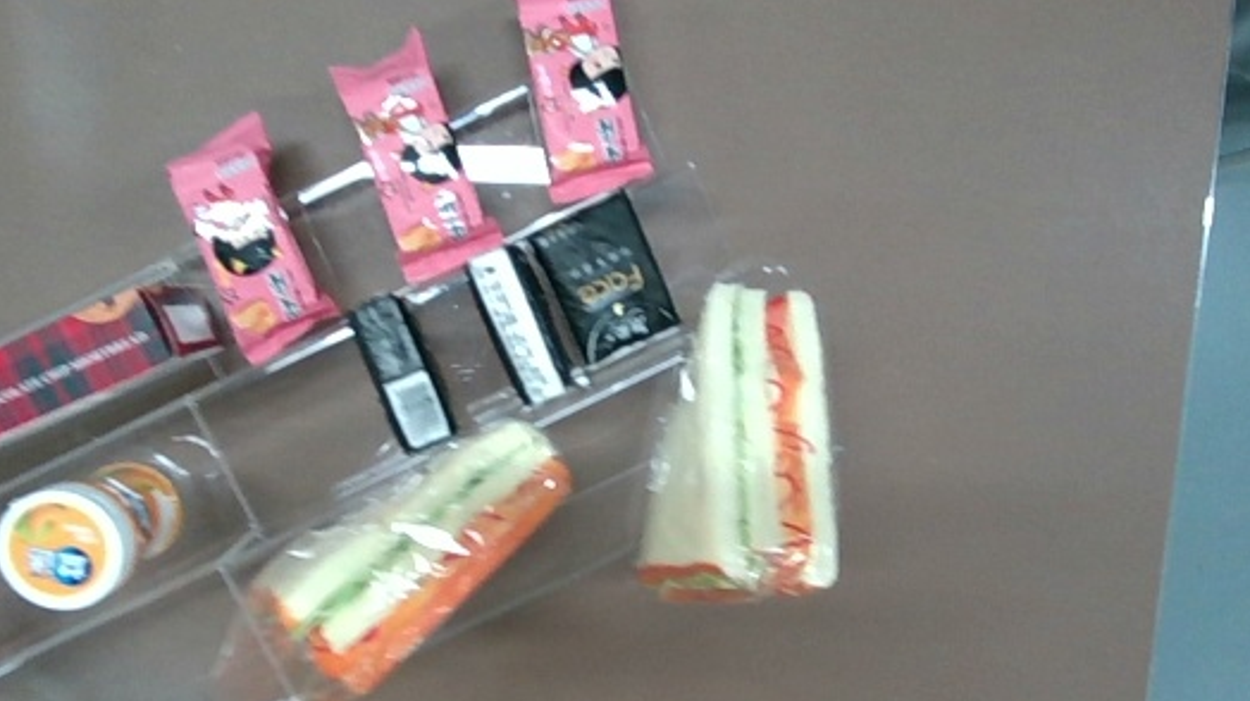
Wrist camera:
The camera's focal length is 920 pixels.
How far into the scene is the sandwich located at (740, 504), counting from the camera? Around 34.2 centimeters.
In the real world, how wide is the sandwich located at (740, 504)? Just about 6.9 centimeters.
